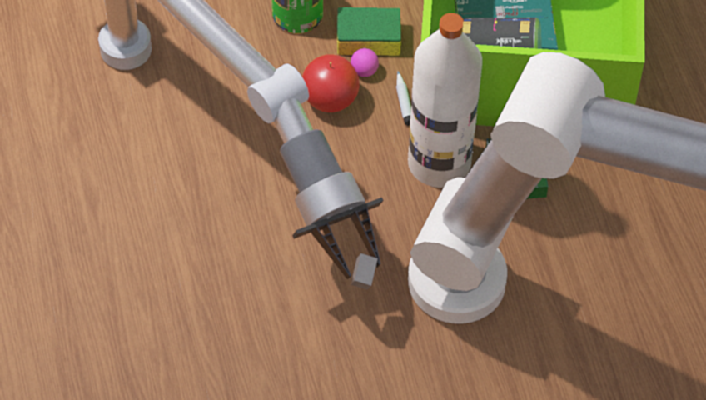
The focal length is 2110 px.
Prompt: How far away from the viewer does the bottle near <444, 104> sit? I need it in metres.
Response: 2.76 meters

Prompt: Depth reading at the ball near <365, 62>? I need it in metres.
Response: 2.99 meters

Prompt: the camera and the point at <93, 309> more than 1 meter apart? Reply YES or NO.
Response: YES

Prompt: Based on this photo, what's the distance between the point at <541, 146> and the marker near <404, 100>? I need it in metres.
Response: 0.60 meters

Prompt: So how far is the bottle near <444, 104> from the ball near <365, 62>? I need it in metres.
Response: 0.26 meters

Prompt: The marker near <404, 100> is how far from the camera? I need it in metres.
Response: 2.99 meters

